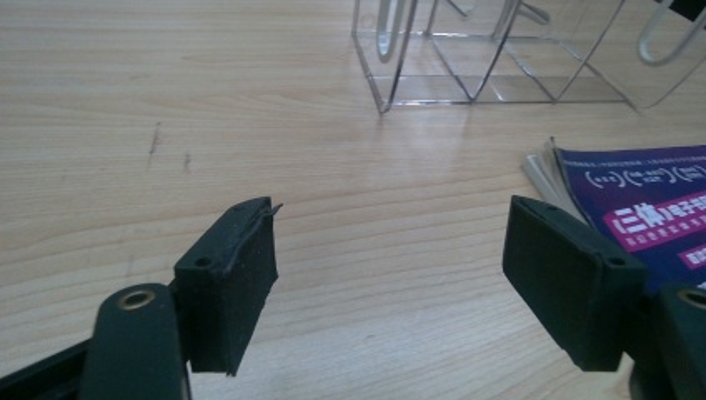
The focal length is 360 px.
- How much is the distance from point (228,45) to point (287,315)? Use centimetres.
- The distance is about 24.5 centimetres.
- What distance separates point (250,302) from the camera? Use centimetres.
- Maybe 8.1 centimetres.
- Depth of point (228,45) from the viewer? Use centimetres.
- It's roughly 30.8 centimetres from the lens.
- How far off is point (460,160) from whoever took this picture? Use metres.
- 0.250 metres or so.
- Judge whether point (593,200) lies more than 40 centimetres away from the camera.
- nope
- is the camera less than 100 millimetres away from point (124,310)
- yep
